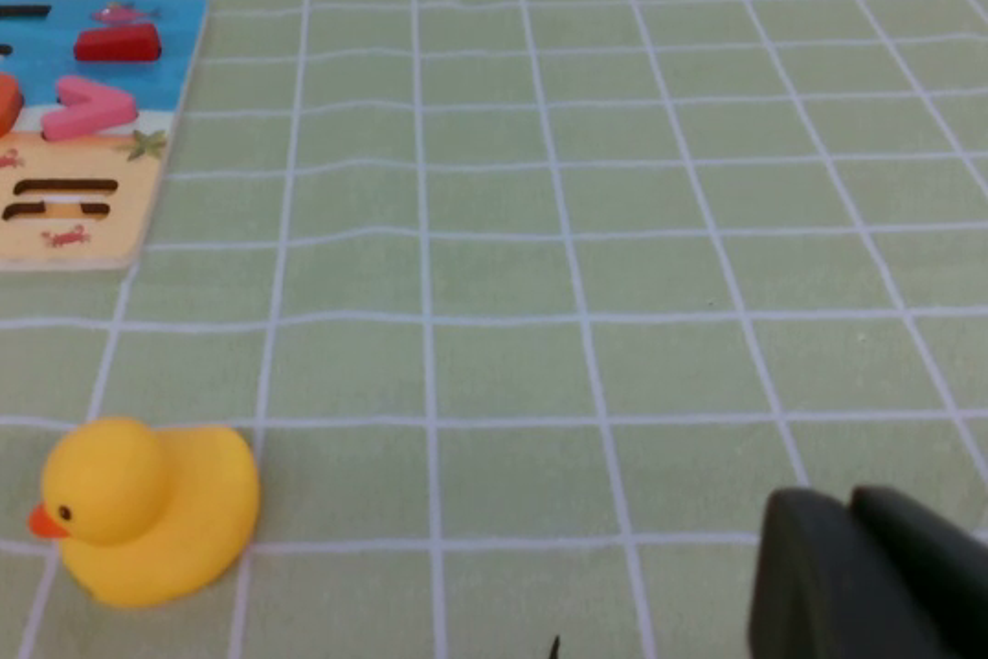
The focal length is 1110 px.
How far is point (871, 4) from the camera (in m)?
0.474
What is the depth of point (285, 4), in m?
0.489
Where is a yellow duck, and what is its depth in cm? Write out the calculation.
Location: (149, 513)
Edge pixels: (40, 504), (254, 524)
Apparent size = sqrt((254 - 40)^2 + (524 - 504)^2) = 215 px
Physical size ≈ 5.3 cm
Depth = focal length * physical size / apparent size = 1110 * 5.3 / 215 = 27.4 cm
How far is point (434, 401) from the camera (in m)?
0.318
